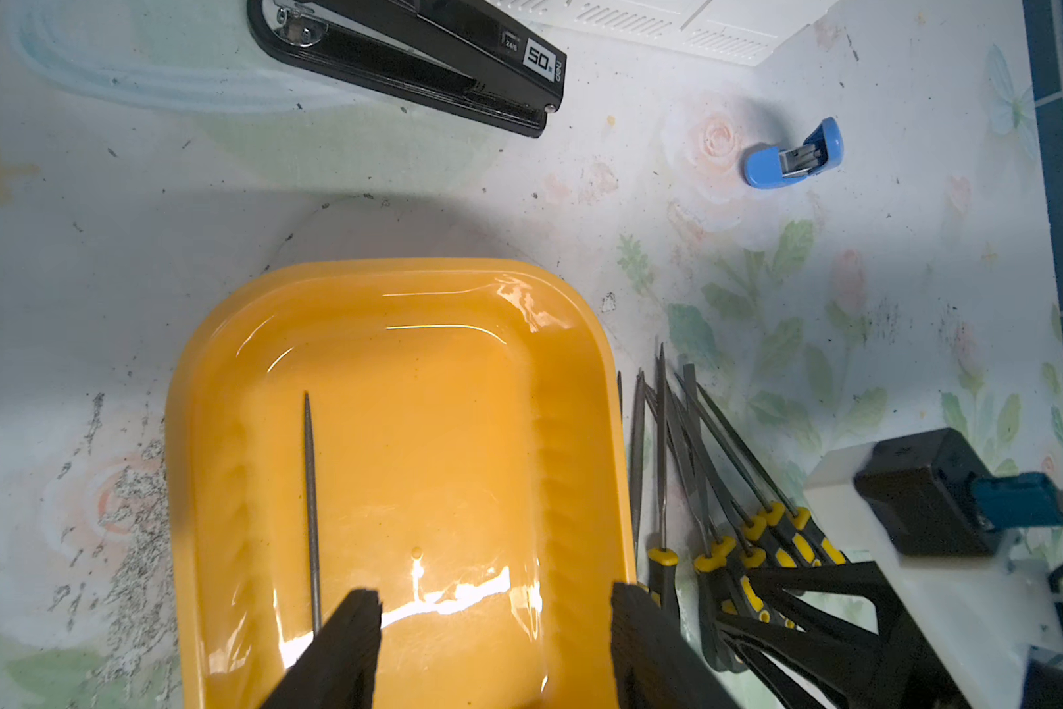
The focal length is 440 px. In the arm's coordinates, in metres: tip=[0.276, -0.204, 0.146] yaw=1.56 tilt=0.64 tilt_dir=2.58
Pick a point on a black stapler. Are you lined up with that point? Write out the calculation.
Black stapler: at (402, 23)
Going straight down, the gripper lands at: (398, 470)
Error right in the picture ≈ -0.007 m
Error up in the picture ≈ 0.183 m
Picture right, in the arm's axes = (cos(yaw), sin(yaw)) = (cos(1.56), sin(1.56)) = (0.011, 1.000)
Picture up, in the arm's axes = (-sin(yaw), cos(yaw)) = (-1.000, 0.011)
Move = error right × picture right + error up × picture up = -0.007 × (0.011, 1.000) + 0.183 × (-1.000, 0.011) = (-0.183, -0.005) m
Goal = tip + move = (0.276, -0.204) + (-0.183, -0.005) = (0.093, -0.209) m
Distance to move = √((-0.183)² + (-0.005)²) = 0.183 m
Lined up (within 0.02 m)? 0.183 ≥ 0.02, so no
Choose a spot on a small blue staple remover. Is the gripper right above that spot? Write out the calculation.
Small blue staple remover: at (793, 156)
Going straight down, the gripper lands at: (398, 470)
Error right in the picture ≈ 0.267 m
Error up in the picture ≈ 0.184 m
Picture right, in the arm's axes = (cos(yaw), sin(yaw)) = (cos(1.56), sin(1.56)) = (0.011, 1.000)
Picture up, in the arm's axes = (-sin(yaw), cos(yaw)) = (-1.000, 0.011)
Move = error right × picture right + error up × picture up = 0.267 × (0.011, 1.000) + 0.184 × (-1.000, 0.011) = (-0.181, 0.269) m
Goal = tip + move = (0.276, -0.204) + (-0.181, 0.269) = (0.095, 0.065) m
Distance to move = √((-0.181)² + 0.269²) = 0.324 m
Lined up (within 0.02 m)? 0.324 ≥ 0.02, so no
